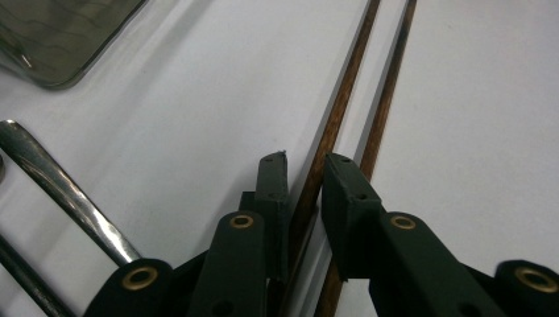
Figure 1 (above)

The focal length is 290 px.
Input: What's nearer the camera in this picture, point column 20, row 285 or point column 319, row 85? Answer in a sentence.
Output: The nearer one is point column 20, row 285.
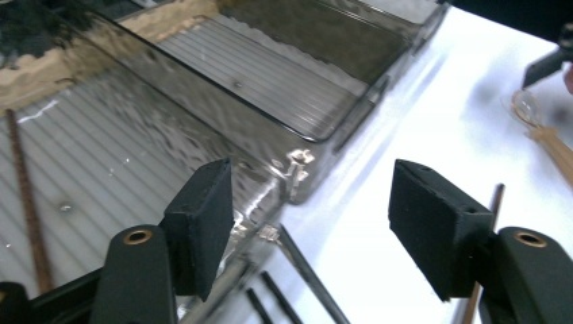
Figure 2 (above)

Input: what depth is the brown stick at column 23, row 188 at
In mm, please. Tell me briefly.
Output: Roughly 204 millimetres.
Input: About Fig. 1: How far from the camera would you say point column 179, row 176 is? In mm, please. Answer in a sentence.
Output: It's about 114 millimetres away.
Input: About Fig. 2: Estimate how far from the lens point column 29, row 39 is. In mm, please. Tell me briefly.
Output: About 234 millimetres.
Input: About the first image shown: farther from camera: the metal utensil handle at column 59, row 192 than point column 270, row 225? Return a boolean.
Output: True
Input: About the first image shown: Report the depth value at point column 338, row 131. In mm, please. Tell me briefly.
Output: 127 millimetres or so.
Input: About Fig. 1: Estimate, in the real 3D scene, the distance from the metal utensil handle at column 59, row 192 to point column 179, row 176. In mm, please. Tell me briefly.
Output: Roughly 45 millimetres in a straight line.
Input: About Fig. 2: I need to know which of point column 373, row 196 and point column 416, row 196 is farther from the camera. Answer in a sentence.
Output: That's point column 373, row 196.
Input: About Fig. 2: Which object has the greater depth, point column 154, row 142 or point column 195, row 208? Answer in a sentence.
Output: That would be point column 154, row 142.
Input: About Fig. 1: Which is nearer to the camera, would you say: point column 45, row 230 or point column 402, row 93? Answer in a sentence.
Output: Point column 45, row 230 is in front.
